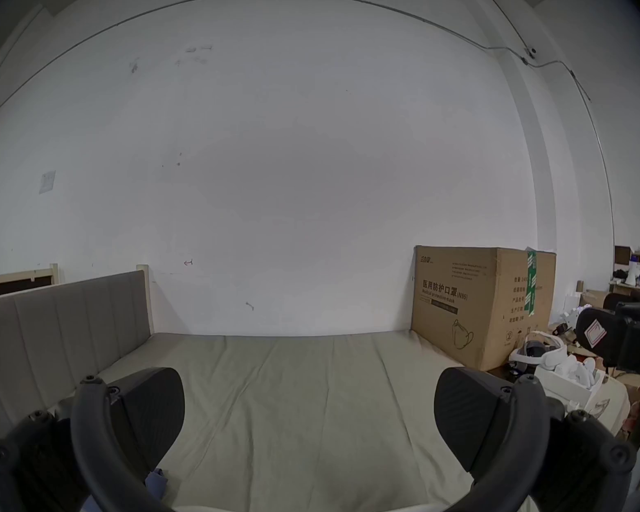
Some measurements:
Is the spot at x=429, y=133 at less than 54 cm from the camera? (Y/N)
N.
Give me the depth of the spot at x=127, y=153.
100.8 cm.
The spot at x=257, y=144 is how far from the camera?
114.2 cm.
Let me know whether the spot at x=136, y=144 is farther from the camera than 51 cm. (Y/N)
Y.
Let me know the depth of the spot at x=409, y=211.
128.6 cm.
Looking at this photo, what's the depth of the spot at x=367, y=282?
126.0 cm.
